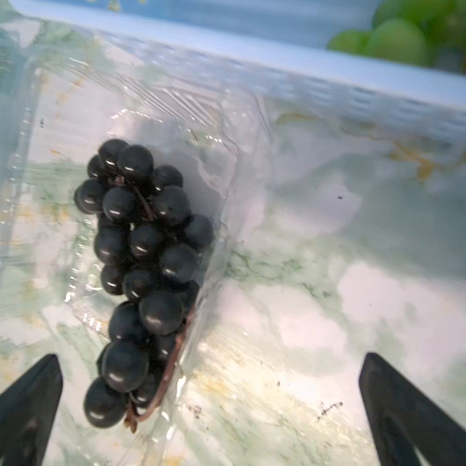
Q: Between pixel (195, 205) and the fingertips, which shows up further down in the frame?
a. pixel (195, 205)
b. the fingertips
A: b
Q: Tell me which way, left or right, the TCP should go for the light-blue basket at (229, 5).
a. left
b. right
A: b
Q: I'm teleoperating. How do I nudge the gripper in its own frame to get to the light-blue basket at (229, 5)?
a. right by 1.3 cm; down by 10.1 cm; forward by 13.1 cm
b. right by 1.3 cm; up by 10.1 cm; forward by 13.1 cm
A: b
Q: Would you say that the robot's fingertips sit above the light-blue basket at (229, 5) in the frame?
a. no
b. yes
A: a
